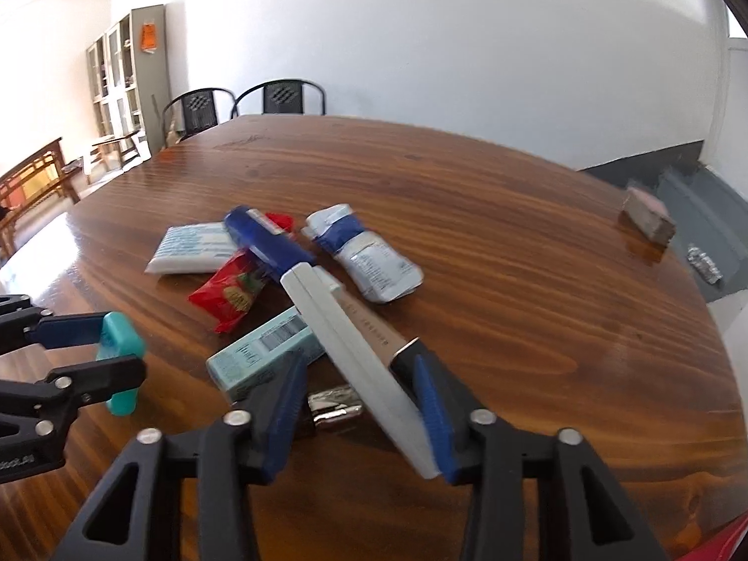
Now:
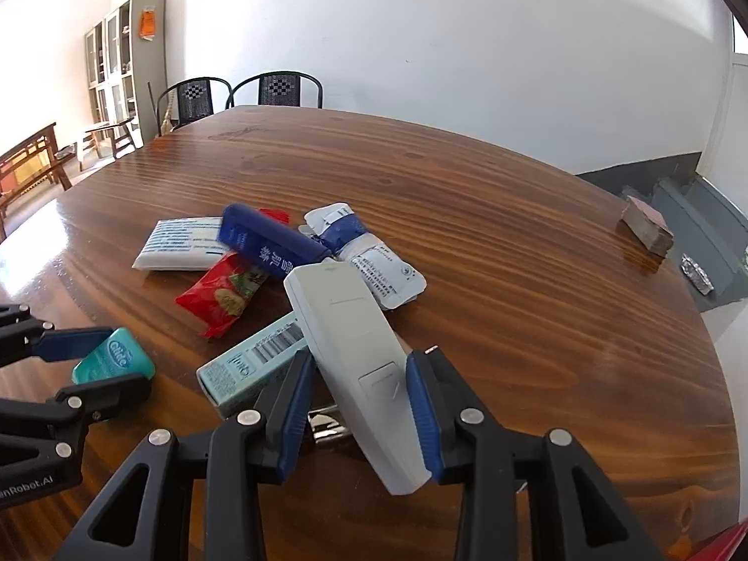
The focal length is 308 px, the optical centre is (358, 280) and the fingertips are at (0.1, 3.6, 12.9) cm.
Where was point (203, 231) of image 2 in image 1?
[212, 235]
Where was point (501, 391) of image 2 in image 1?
[497, 377]
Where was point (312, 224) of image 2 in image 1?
[314, 226]
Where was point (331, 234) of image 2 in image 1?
[332, 234]
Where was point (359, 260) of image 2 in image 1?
[358, 256]
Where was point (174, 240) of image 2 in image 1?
[184, 244]
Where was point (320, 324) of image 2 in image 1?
[318, 317]
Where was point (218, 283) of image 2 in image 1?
[227, 281]
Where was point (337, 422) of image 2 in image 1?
[343, 404]
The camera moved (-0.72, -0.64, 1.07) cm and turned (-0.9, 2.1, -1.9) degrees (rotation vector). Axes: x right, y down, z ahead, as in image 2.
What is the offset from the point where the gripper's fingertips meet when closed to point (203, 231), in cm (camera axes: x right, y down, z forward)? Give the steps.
In image 1: (212, 235)
Lens distortion: too large to triangulate
Estimated depth ≈ 20.9 cm
Right of the camera ≈ -11.7 cm
Down from the camera ≈ -3.7 cm
From the fingertips = (right, down, depth) - fingertips = (-11.7, -3.7, 20.9) - (0.1, 3.6, 12.9) = (-11.8, -7.3, 8.0) cm
Between the fingers? no
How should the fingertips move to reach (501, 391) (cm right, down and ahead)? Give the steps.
In image 1: (497, 377)
Lens distortion: too large to triangulate
Estimated depth ≈ 15.3 cm
Right of the camera ≈ 8.1 cm
Down from the camera ≈ 6.3 cm
From the fingertips = (right, down, depth) - fingertips = (8.1, 6.3, 15.3) - (0.1, 3.6, 12.9) = (8.0, 2.7, 2.4) cm
Between the fingers? no
